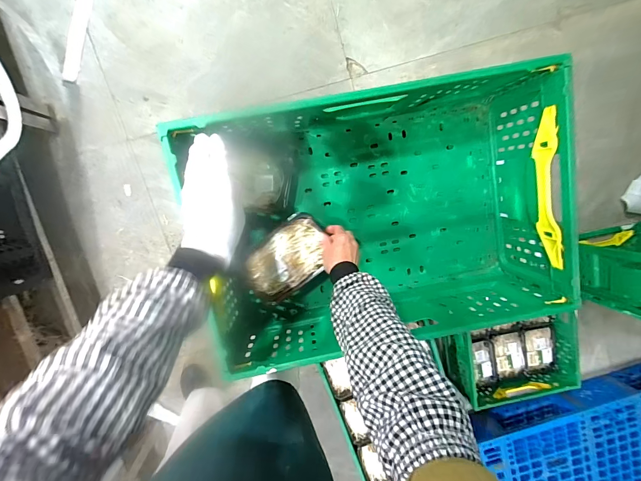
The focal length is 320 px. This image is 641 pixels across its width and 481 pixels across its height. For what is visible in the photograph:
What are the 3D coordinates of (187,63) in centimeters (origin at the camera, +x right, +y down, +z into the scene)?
(-48.4, -64.2, 115.3)

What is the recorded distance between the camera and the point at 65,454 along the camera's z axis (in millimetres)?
227

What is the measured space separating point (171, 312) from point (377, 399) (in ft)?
0.770

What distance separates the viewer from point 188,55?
114.9 cm

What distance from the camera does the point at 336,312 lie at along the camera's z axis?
0.480m

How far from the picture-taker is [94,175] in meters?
1.140

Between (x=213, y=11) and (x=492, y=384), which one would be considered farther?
(x=492, y=384)

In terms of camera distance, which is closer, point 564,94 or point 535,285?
point 564,94

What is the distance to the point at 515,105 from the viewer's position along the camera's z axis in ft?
1.988

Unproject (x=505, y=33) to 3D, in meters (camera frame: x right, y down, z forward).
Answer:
(0.767, -0.857, 1.315)

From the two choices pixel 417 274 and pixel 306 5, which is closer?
pixel 417 274

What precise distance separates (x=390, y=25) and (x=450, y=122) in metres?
0.741

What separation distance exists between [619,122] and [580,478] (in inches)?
60.59

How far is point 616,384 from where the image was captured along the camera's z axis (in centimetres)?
155.2

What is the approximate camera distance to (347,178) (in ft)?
2.246

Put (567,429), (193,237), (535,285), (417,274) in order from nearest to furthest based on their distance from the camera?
(193,237)
(535,285)
(417,274)
(567,429)

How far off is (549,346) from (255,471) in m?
1.305

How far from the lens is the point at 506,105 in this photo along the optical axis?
0.631m

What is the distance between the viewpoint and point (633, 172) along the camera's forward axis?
1409 millimetres

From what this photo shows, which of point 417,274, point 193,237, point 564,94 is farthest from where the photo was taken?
point 417,274

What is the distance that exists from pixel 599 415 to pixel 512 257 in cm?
124.5

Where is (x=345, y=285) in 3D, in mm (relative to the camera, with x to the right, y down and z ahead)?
(38, 69, 486)

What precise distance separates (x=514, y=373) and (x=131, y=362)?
1423 mm
